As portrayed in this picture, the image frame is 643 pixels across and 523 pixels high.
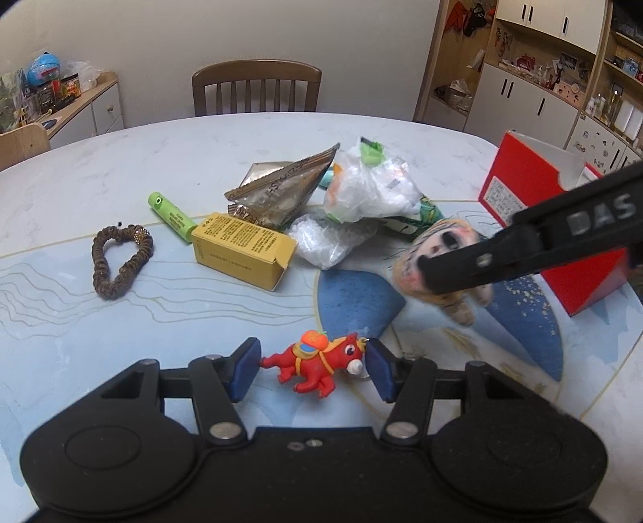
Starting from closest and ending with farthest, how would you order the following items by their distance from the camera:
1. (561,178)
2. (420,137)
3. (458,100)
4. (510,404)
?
(510,404)
(561,178)
(420,137)
(458,100)

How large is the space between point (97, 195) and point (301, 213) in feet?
0.83

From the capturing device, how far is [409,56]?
1016 mm

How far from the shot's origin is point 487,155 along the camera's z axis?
1.674ft

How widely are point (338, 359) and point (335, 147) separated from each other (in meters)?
0.16

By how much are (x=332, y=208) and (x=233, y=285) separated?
0.303 ft

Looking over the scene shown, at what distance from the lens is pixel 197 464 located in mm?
49

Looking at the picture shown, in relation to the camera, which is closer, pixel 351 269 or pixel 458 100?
pixel 351 269

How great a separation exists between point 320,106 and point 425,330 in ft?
3.87

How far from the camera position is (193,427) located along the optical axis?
145 mm

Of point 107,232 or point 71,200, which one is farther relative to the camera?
point 71,200

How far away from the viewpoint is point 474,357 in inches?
7.79

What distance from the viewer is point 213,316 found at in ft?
0.65

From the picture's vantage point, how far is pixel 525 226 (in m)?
0.08

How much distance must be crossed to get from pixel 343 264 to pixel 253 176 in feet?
0.34

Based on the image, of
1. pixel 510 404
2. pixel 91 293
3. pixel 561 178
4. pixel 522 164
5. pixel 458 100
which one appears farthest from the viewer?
pixel 458 100

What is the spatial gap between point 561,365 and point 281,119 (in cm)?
52.4

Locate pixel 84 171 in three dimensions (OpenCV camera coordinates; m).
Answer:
(-0.337, -0.149, 0.321)

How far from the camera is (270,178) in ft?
0.73

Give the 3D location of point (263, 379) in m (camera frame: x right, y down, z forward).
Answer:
(-0.032, 0.064, 0.173)

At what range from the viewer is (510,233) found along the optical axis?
0.276ft

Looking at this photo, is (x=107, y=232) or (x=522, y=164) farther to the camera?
(x=522, y=164)

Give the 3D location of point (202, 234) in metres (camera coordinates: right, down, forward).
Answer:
(-0.083, -0.029, 0.209)
